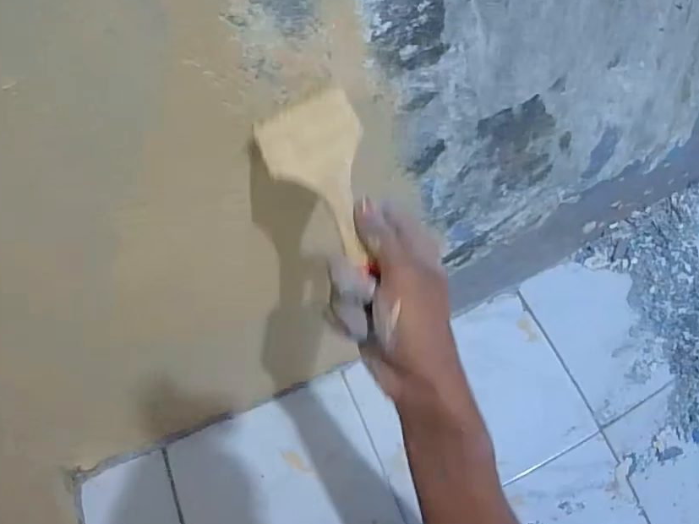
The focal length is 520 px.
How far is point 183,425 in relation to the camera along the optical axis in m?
0.72

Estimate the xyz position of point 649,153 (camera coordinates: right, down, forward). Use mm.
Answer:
(445, -157, 664)

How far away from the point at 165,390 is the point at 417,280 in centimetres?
47.5

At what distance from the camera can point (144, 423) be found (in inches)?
27.15

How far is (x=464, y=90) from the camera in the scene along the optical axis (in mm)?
437

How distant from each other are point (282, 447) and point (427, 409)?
44.9 centimetres

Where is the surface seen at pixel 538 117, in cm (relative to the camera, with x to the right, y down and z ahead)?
(19.9, -14.9, 50.3)

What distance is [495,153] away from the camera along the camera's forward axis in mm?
521

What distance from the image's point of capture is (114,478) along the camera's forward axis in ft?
2.32

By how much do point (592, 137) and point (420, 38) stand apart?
31.3 cm

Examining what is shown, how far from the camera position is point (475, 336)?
0.76 metres

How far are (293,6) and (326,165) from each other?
11.4cm

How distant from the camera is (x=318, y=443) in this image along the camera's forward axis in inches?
27.20

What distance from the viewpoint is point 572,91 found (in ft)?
1.62

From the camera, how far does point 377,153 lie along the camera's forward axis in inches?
17.86

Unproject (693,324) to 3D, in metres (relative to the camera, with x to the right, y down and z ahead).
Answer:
(0.540, 0.094, 0.680)
